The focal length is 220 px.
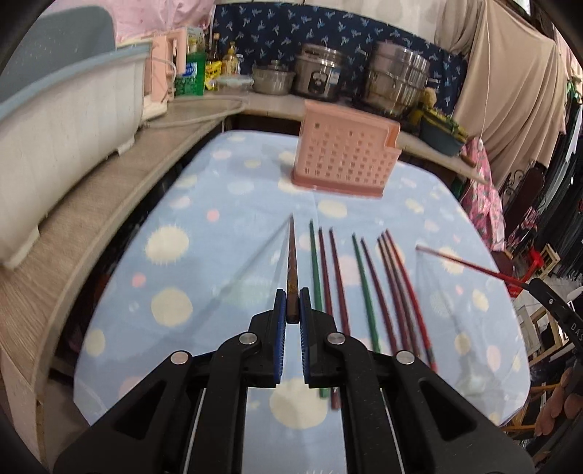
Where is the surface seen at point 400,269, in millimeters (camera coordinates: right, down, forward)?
(157, 48, 296)

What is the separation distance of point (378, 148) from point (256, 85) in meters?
0.710

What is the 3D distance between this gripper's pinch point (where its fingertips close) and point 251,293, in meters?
0.119

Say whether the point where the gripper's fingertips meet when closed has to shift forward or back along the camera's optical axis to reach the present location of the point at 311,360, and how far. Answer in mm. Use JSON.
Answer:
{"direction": "back", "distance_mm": 64}

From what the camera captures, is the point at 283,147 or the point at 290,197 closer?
the point at 290,197

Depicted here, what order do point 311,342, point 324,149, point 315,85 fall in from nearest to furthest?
point 311,342
point 324,149
point 315,85

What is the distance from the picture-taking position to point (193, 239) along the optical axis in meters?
0.275

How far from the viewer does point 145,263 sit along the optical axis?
23.5 cm

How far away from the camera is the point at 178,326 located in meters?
0.194

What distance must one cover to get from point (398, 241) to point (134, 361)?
392 mm

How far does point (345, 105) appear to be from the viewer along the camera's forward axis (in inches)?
36.24

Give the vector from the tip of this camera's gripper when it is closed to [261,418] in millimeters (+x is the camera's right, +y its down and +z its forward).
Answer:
(-27, 126, 17)

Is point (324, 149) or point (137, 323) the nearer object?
point (137, 323)

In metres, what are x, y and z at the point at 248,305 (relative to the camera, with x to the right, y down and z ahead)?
(-0.047, 0.073, 0.228)

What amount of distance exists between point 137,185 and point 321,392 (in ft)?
1.056

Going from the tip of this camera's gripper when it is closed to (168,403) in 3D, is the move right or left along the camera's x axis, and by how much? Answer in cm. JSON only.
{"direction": "left", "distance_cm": 3.3}

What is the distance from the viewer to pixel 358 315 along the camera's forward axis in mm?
238

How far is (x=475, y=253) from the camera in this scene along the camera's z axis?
1.168ft

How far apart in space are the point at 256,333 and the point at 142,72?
16.19 inches

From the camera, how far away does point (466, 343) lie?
21.7 centimetres

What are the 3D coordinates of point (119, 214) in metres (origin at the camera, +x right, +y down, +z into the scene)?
(-0.201, -0.025, 0.203)

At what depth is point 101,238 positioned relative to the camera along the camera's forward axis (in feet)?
0.576

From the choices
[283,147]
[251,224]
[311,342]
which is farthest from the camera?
[283,147]

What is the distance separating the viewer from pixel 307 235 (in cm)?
31.4

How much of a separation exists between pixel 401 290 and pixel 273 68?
93.1 centimetres

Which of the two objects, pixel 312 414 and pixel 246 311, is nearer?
pixel 312 414

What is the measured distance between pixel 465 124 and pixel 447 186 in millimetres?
487
